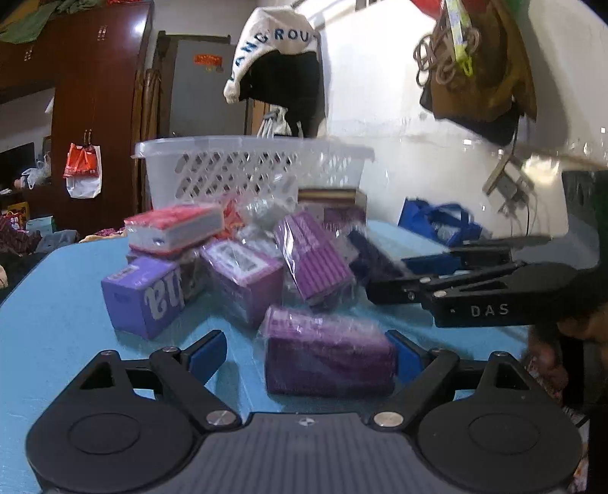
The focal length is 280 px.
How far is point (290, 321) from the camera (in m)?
0.135
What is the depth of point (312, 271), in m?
0.176
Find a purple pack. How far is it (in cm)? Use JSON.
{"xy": [329, 357], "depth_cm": 12.0}
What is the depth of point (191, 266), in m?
0.202
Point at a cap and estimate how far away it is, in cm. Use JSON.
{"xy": [274, 57], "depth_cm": 111.0}
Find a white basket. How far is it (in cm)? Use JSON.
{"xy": [251, 167], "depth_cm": 27.5}
